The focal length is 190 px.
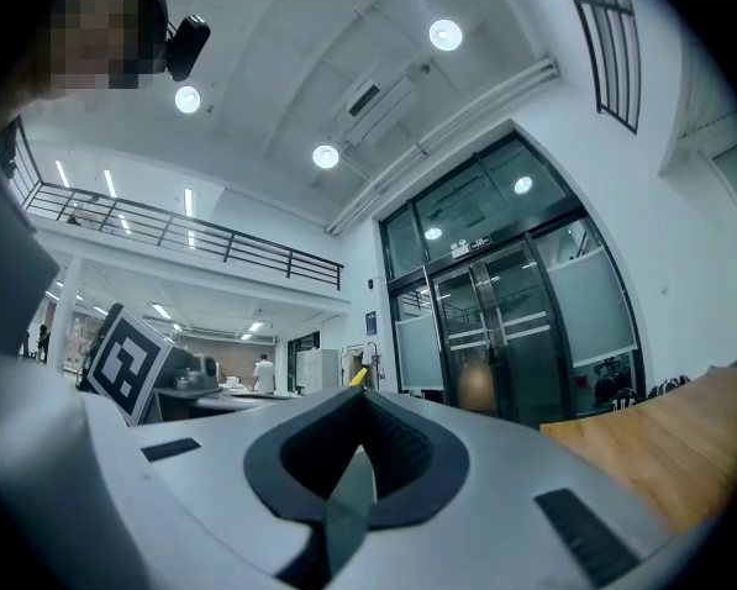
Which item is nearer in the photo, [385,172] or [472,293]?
[472,293]

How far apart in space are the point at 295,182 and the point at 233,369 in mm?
6757

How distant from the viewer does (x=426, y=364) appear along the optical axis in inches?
114.01

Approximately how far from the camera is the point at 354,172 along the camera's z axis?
4.08 metres

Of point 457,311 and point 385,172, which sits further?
point 385,172

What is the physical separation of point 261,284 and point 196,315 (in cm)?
276.0

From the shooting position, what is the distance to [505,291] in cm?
215.8

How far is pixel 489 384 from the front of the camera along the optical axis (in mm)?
2086

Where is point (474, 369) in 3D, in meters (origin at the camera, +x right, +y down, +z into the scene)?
(1.461, 1.026, 2.281)

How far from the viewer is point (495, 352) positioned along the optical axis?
6.954 feet

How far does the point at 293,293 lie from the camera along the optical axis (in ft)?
11.56

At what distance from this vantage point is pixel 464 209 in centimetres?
287.4

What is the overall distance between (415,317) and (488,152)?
3338 mm

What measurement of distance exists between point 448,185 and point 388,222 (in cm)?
159.5

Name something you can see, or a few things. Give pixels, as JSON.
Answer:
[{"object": "yellow knife", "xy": [361, 378]}]

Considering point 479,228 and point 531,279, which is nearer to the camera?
point 531,279

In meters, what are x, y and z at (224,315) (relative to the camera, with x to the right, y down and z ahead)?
(-3.610, 0.511, 3.980)

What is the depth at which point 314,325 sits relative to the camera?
5174 mm
